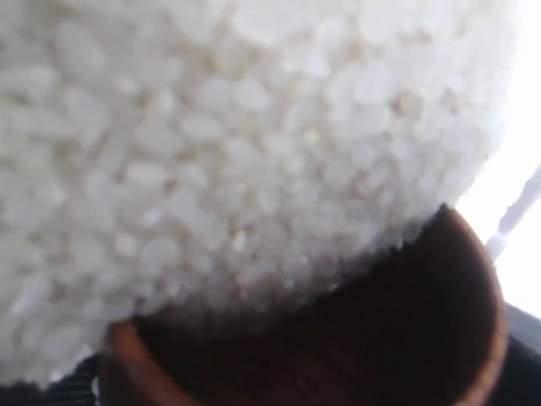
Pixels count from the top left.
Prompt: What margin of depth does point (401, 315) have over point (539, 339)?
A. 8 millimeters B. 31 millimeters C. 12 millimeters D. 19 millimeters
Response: B

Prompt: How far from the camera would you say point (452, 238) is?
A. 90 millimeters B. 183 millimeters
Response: A

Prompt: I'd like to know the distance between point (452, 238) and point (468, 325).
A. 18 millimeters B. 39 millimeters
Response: A

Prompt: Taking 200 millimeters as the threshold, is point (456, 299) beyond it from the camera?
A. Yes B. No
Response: B

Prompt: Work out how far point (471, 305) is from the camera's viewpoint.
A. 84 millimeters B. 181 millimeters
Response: A

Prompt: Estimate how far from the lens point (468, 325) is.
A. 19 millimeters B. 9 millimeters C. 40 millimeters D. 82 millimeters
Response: D

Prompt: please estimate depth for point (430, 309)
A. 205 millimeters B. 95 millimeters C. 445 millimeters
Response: B

